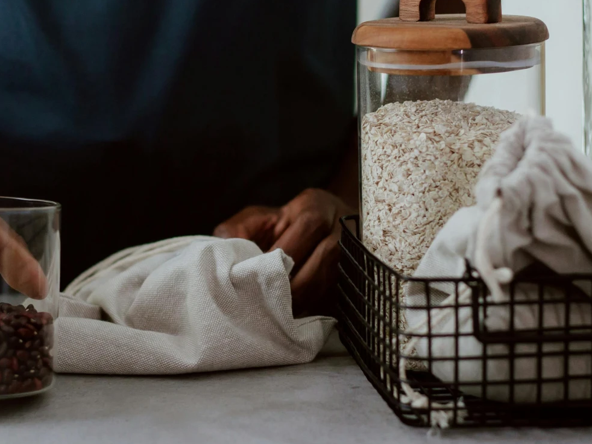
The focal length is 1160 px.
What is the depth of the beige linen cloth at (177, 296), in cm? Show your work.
Edge pixels: (53, 340), (334, 318)
True size ≈ 17.0 cm
Apparent size = √((334 - 53)² + (340 - 318)²) = 282 px
Distance = focal length × true size / apparent size = 1160 × 17.0 / 282 = 69.9 cm
